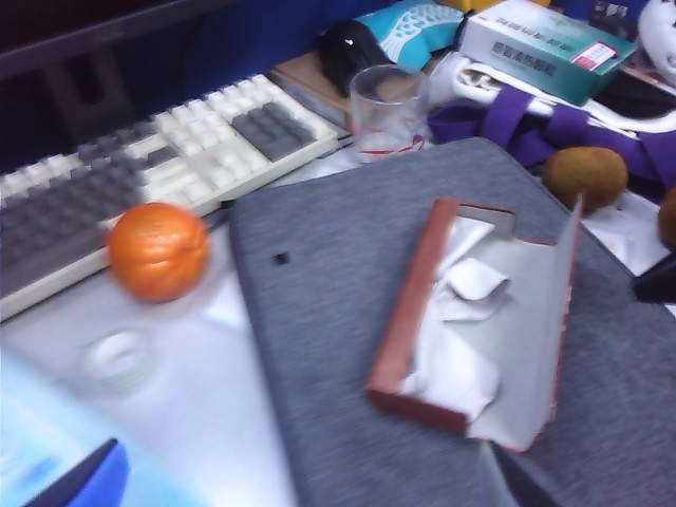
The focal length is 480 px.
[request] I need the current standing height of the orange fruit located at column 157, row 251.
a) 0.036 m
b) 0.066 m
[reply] b)
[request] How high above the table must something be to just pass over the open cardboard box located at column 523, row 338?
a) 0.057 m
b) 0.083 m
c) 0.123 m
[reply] b)
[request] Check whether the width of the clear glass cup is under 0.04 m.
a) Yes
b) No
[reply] b)
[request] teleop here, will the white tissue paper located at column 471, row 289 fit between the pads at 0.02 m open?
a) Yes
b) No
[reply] b)
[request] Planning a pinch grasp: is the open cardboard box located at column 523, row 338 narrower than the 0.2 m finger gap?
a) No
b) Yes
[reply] b)
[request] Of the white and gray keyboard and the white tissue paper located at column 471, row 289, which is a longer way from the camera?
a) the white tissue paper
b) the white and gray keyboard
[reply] b)
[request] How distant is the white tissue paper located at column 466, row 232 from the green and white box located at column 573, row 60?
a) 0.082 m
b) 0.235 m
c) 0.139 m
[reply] b)
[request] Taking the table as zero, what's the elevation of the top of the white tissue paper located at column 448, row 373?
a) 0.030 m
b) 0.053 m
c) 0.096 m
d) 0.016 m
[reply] b)
